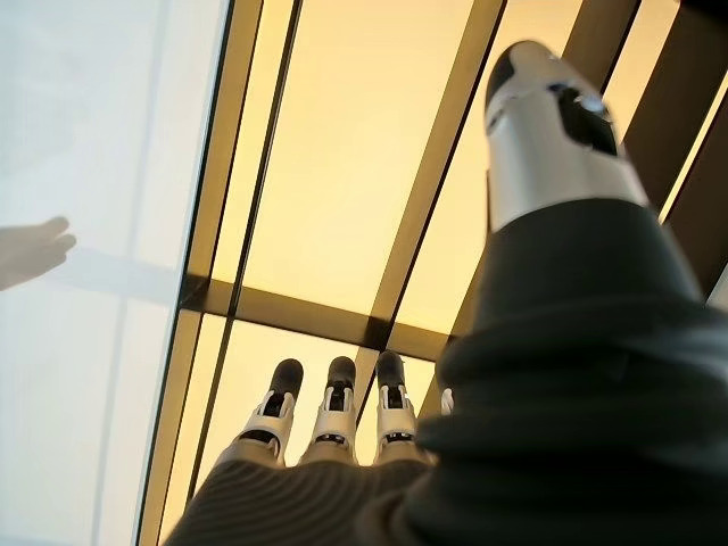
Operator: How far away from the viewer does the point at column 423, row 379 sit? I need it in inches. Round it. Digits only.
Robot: 22
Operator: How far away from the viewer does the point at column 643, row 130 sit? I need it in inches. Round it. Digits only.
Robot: 20
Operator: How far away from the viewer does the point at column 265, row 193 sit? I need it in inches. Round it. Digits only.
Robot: 19
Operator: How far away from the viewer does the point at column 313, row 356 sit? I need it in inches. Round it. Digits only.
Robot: 20
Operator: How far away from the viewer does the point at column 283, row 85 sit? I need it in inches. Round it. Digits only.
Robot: 17
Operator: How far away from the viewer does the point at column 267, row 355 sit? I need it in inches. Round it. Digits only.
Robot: 20
